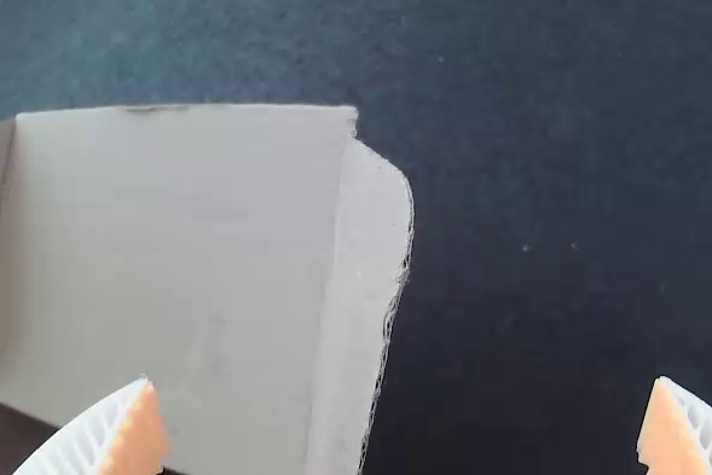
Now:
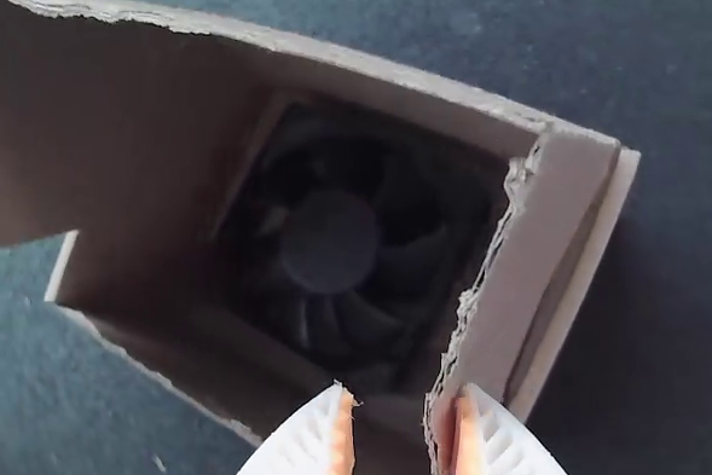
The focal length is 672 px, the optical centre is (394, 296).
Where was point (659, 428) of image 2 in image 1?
out of view
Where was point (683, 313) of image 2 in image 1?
out of view
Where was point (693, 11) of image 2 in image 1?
[485, 295]
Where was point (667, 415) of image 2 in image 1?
out of view
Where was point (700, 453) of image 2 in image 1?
out of view
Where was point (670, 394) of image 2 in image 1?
out of view
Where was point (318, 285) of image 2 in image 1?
out of view
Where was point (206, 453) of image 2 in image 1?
out of view
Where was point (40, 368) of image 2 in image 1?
out of view
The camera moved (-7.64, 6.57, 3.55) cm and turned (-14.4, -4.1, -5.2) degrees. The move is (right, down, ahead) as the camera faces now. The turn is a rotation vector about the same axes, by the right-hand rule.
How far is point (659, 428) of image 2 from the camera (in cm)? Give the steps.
Match in image 1: out of view, so can't triangulate
Depth by eye ≈ 24.7 cm
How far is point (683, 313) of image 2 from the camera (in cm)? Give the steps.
Match in image 1: out of view, so can't triangulate
Depth by eye ≈ 25.0 cm
